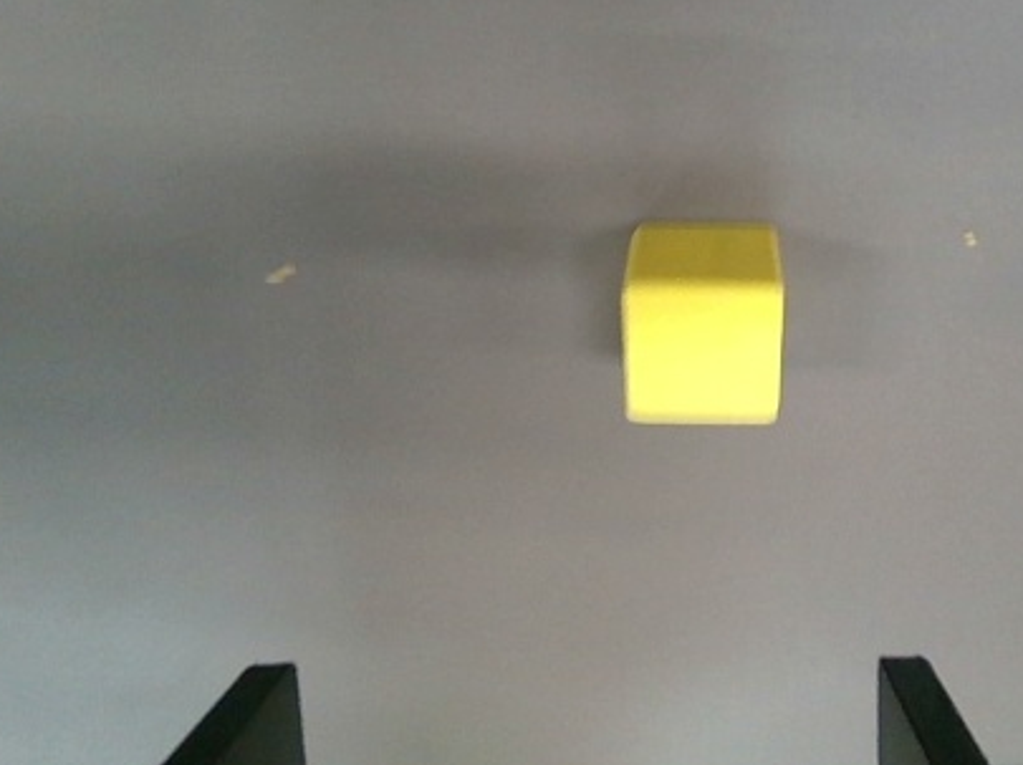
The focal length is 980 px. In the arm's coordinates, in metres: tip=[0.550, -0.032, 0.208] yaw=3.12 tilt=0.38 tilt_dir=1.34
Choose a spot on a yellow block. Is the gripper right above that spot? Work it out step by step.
Yellow block: at (703, 294)
Spot straight below the gripper: (656, 270)
Error right in the image: about 0.015 m
Error up in the image: about -0.003 m
Image right, in the arm's axes = (cos(yaw), sin(yaw)) = (cos(3.12), sin(3.12)) = (-1.000, 0.022)
Image up, in the arm's axes = (-sin(yaw), cos(yaw)) = (-0.022, -1.000)
Move = error right * image right + error up * image up = 0.015 * (-1.000, 0.022) + (-0.003) * (-0.022, -1.000) = (-0.015, 0.003) m
Target = tip + move = (0.550, -0.032) + (-0.015, 0.003) = (0.535, -0.029) m
Length of the move = sqrt((-0.015)^2 + 0.003^2) = 0.015 m
Lined up (within 0.02 m)? 0.015 < 0.02, so yes
